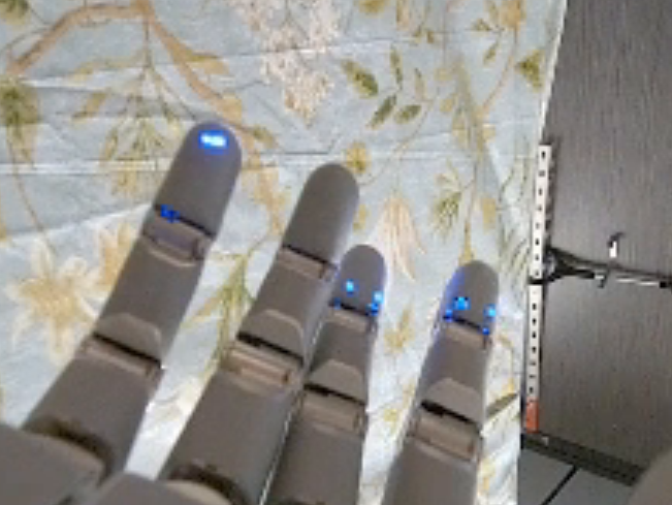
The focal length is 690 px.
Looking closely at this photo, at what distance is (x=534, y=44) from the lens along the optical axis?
2.697 ft

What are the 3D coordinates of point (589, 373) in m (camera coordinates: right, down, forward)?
(0.783, 0.346, 2.055)

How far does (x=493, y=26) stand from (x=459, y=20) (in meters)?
0.056

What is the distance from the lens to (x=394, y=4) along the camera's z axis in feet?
2.114

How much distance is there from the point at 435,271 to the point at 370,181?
146 mm

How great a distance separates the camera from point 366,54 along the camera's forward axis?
623 millimetres

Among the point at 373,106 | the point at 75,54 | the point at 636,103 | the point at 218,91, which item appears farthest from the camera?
the point at 636,103

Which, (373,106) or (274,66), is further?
(373,106)

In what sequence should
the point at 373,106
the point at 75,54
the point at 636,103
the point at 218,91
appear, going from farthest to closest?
the point at 636,103 > the point at 373,106 > the point at 218,91 > the point at 75,54

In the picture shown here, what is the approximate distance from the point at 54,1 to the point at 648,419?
6.514 feet

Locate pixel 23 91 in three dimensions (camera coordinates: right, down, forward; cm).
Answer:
(-17.5, -8.1, 41.3)

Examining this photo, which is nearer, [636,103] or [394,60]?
[394,60]

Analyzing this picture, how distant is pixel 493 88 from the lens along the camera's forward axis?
0.792 meters

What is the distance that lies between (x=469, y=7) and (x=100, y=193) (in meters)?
0.455

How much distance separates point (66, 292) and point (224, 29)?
0.201 metres

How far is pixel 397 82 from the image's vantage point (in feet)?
2.164

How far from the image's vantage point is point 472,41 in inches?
29.84

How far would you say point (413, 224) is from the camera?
70.4cm

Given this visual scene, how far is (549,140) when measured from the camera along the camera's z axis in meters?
1.976

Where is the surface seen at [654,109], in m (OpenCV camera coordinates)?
(0.808, -0.323, 1.767)

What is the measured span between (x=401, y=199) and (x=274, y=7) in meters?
0.216

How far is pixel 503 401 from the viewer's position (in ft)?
2.968

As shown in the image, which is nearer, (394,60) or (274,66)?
(274,66)
